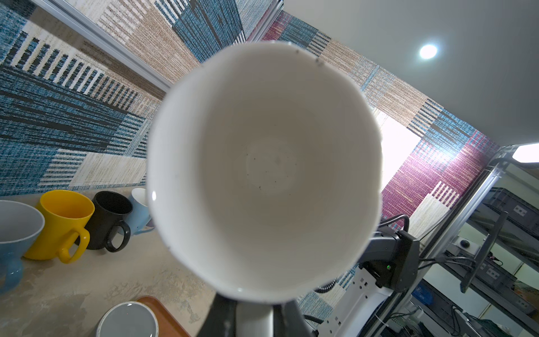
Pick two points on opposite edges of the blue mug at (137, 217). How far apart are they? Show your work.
True size ≈ 12.4 cm
Opposite edges: (131, 190), (141, 233)
Size in the image = √((141 − 131)² + (233 − 190)²) = 44 px
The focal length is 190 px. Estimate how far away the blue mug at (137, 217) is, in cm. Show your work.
Distance = focal length × true size ÷ size in the image = 190 × 12.4 ÷ 44 = 53.5 cm
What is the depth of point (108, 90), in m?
0.484
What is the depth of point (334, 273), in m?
0.062
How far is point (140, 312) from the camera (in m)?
0.272
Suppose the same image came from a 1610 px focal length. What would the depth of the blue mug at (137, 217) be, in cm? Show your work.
Distance = focal length × true size ÷ size in the image = 1610 × 12.4 ÷ 44 = 453.7 cm
